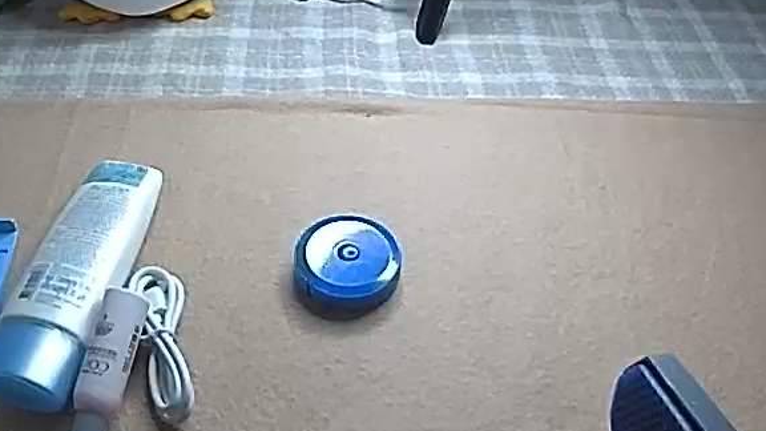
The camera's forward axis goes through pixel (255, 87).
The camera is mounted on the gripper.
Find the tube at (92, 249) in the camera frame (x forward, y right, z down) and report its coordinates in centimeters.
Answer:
36.4, -7.6, 5.9
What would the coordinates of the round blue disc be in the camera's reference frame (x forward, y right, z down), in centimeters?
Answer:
37.2, 4.1, 6.5
